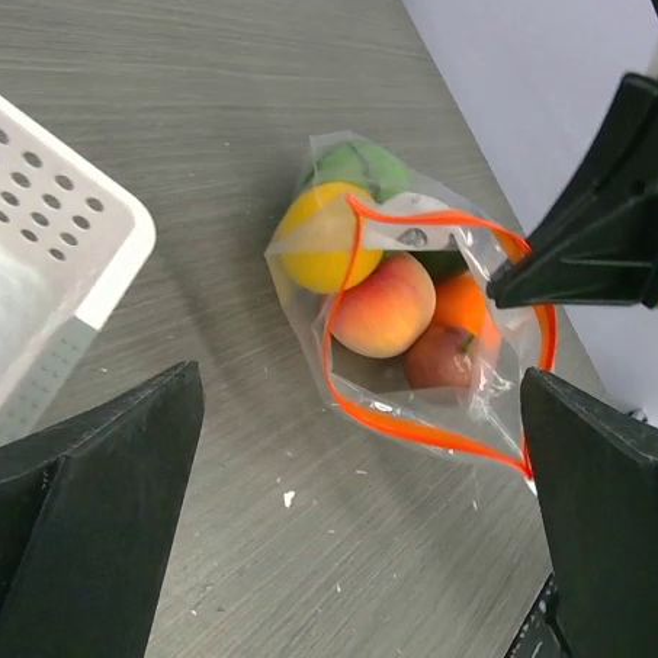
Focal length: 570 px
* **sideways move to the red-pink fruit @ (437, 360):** 5.0 centimetres right
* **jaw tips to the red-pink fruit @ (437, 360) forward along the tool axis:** 14.7 centimetres
